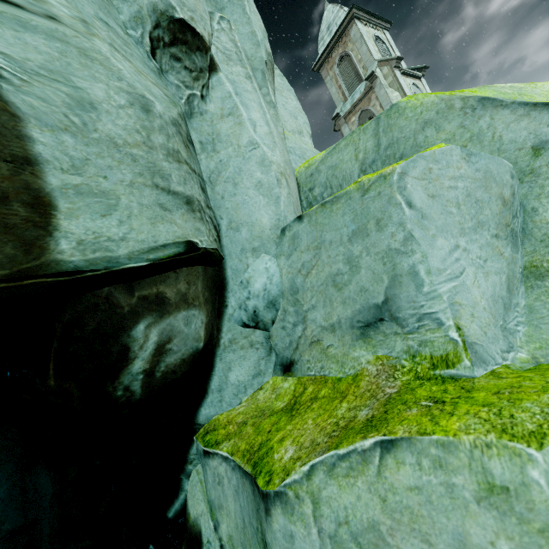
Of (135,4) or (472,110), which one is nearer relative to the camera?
(135,4)

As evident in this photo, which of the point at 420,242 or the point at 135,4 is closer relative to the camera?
the point at 420,242

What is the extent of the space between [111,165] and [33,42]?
1.52ft

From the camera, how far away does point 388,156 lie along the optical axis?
2352mm

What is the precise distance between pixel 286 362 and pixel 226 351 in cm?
45

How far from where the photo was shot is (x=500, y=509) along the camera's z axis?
675 millimetres

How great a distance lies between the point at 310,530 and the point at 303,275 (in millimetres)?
1229

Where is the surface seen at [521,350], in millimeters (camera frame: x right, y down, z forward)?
(1277, 392, 1416)

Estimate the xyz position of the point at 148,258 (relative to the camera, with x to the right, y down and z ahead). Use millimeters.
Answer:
(-578, -73, 1262)

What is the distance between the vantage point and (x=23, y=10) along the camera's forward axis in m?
1.03

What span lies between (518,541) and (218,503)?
1.41m

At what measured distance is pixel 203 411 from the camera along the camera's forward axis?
2076 millimetres

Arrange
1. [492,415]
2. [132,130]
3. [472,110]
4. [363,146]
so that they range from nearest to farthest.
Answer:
1. [492,415]
2. [132,130]
3. [472,110]
4. [363,146]

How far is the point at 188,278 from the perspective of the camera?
164cm

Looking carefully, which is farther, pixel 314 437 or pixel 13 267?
pixel 314 437

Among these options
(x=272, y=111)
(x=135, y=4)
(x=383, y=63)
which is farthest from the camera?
(x=383, y=63)

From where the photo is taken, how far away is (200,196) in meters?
1.63

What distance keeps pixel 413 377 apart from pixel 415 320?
26 centimetres

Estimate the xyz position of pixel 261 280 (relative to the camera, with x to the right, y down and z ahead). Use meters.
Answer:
(-0.09, 0.04, 1.89)

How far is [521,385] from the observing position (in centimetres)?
95

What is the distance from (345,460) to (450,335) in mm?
712

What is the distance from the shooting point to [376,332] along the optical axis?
146cm

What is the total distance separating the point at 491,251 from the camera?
1.50m
